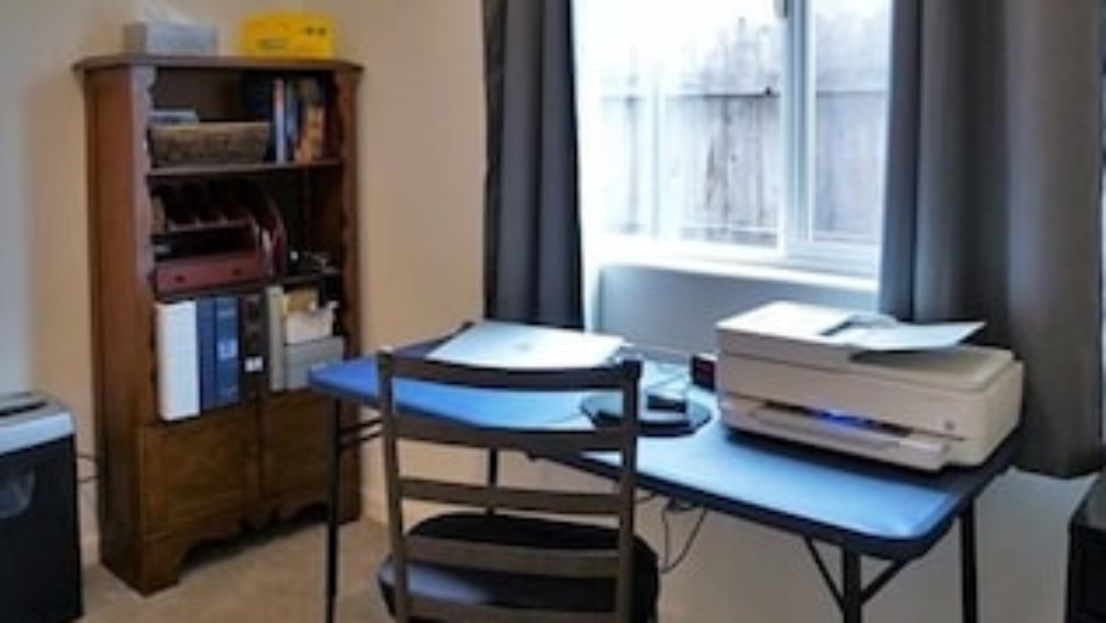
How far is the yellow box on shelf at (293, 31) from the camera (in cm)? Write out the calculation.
Opposite edges: (239, 32), (336, 35)
Real size ≈ 30.0 cm
Apparent size = √((336 - 239)² + (35 - 32)²) = 97 px
Focal length ≈ 1070 px
Distance = focal length × real size / apparent size = 1070 × 30.0 / 97 = 330.9 cm
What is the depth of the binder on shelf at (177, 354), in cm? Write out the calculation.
Opposite edges: (175, 301), (180, 420)
Real size ≈ 32.7 cm
Apparent size = √((180 - 175)² + (420 - 301)²) = 119 px
Distance = focal length × real size / apparent size = 1070 × 32.7 / 119 = 294.0 cm
